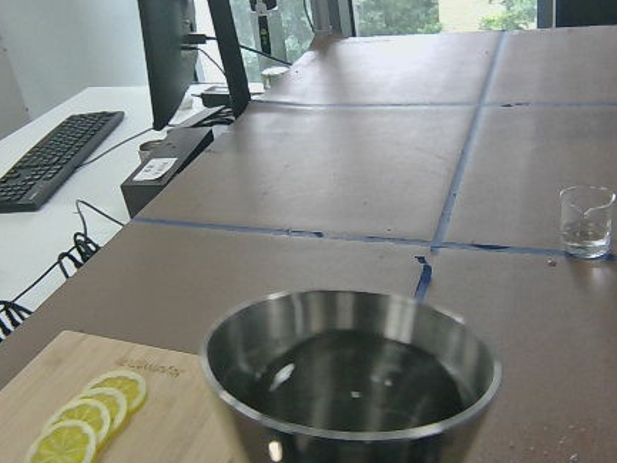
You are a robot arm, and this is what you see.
The surface at (x=157, y=348) is at a depth of 624 mm.
The surface at (x=73, y=257) is at a depth of 989 mm.
The surface at (x=473, y=462) is at a depth of 496 mm.
The surface at (x=584, y=449) is at a depth of 496 mm.
